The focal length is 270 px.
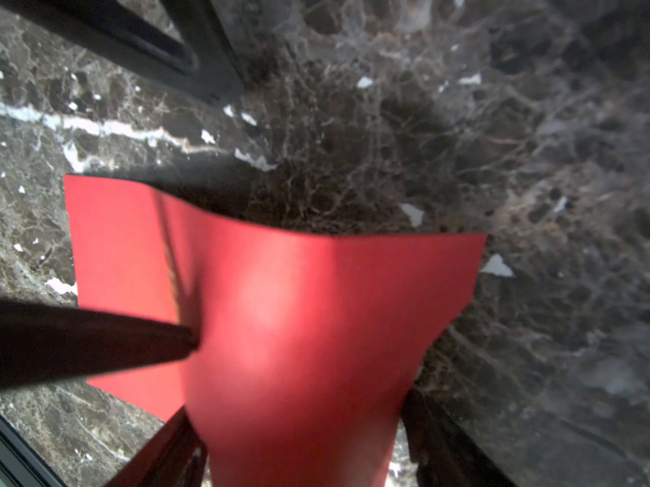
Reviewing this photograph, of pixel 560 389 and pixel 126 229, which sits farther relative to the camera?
pixel 126 229

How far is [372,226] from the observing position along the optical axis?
9.3cm

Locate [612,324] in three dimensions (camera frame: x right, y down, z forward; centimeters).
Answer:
(7.9, 2.1, 8.0)

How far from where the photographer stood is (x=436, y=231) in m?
0.088

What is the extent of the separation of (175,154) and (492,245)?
0.119 metres

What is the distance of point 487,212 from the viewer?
8.4 cm

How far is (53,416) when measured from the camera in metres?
0.166

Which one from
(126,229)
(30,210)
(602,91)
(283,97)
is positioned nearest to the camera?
(602,91)

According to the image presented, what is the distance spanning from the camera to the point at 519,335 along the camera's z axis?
86mm

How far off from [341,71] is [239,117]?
3.9 centimetres

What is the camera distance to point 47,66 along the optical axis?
0.121 metres

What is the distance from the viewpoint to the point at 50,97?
0.123 meters

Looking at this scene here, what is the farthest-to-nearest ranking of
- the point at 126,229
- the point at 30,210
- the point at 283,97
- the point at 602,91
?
the point at 30,210 → the point at 126,229 → the point at 283,97 → the point at 602,91

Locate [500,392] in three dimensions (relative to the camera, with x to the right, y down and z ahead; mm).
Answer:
(56, 45, 90)

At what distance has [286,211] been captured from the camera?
0.100 metres

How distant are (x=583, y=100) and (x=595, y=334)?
0.193 ft

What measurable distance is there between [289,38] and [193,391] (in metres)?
0.101

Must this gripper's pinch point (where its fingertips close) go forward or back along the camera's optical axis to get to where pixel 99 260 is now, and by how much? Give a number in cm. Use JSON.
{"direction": "forward", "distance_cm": 3.3}

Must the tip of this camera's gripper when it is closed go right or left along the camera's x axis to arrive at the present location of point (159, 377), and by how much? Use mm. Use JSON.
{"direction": "left", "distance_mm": 76}

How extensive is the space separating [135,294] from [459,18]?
0.154 metres

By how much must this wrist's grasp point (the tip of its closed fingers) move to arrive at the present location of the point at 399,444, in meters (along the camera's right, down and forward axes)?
(0.033, 0.017, 0.008)

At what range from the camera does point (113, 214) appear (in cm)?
12.0

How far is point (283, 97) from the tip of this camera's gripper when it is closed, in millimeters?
100

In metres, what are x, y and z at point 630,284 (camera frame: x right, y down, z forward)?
(0.080, 0.010, 0.078)

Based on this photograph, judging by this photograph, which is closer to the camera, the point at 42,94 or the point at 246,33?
the point at 246,33

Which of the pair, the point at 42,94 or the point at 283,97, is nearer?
the point at 283,97

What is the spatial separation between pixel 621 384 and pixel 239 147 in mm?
137
